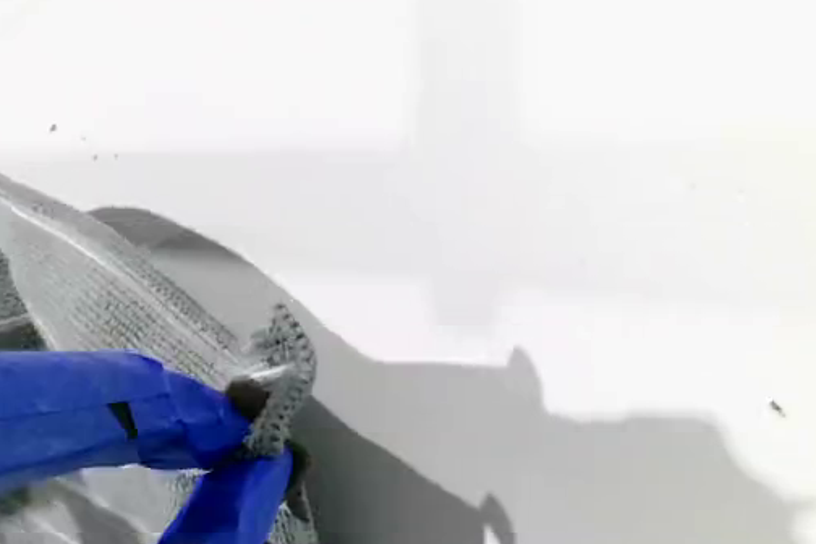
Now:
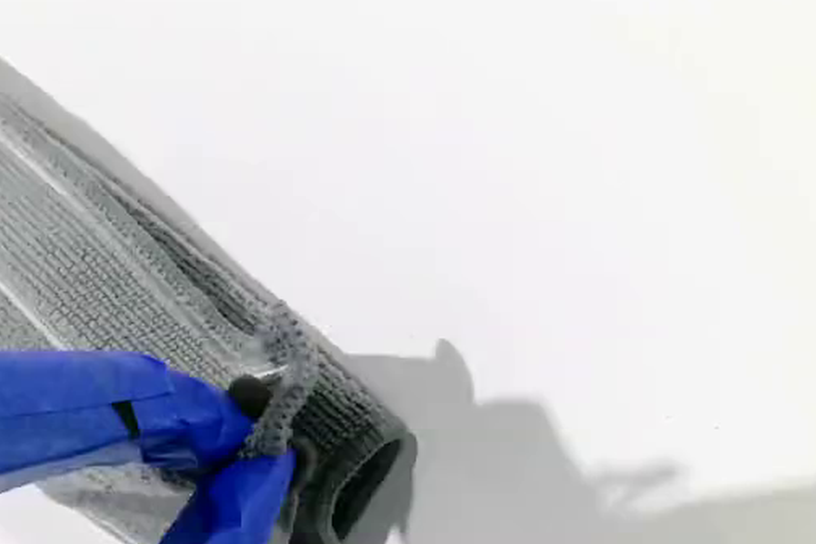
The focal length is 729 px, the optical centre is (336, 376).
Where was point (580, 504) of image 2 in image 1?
out of view
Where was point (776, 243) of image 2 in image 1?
out of view
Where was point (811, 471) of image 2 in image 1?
out of view
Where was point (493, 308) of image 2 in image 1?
out of view
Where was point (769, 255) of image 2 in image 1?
out of view
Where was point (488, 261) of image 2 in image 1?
out of view
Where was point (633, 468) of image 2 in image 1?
out of view
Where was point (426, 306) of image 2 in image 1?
out of view
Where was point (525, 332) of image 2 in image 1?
out of view
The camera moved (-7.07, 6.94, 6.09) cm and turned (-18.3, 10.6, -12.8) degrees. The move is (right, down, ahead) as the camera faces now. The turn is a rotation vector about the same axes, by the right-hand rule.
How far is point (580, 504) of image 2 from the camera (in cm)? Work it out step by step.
Match in image 1: out of view, so can't triangulate
Depth by eye ≈ 16.8 cm
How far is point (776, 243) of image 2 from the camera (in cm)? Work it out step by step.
Match in image 1: out of view, so can't triangulate
Depth by eye ≈ 13.7 cm
